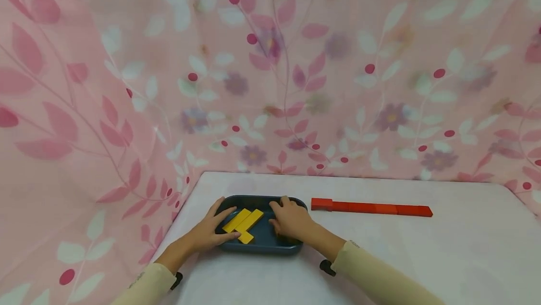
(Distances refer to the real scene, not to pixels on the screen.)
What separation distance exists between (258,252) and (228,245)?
3.06 inches

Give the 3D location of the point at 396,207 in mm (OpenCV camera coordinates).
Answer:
(356, 173, 626)

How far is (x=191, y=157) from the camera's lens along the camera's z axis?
74.4 centimetres

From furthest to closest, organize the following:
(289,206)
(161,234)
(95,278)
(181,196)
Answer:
(181,196), (161,234), (289,206), (95,278)

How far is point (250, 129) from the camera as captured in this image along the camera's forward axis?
696 mm

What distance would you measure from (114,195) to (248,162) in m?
0.437

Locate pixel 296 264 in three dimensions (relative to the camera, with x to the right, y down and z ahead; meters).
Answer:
(0.062, 0.293, 0.522)

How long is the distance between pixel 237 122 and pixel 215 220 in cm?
31.9

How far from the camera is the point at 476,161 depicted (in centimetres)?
66.1

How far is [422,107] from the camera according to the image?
584 mm

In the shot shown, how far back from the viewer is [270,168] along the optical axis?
78.3 centimetres

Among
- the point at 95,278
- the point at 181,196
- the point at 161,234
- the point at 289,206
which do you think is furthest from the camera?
the point at 181,196

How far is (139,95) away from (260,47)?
1.003 ft

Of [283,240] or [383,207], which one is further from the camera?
[383,207]

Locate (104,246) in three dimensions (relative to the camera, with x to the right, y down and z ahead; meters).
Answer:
(-0.303, 0.190, 0.413)

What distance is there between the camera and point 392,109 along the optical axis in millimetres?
602

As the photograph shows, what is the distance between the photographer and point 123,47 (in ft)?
1.549

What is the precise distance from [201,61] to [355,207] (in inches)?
23.64

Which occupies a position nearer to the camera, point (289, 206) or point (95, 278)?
point (95, 278)

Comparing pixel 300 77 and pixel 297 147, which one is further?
pixel 297 147

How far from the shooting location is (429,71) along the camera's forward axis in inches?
20.64

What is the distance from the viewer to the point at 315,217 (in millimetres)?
632

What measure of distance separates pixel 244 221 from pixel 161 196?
0.736 feet
